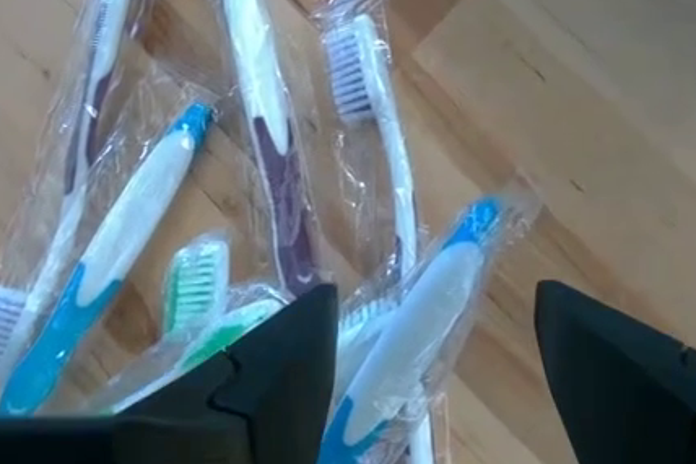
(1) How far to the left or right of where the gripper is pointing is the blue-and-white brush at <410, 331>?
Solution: left by 7 mm
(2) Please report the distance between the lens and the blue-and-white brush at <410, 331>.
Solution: 116 mm
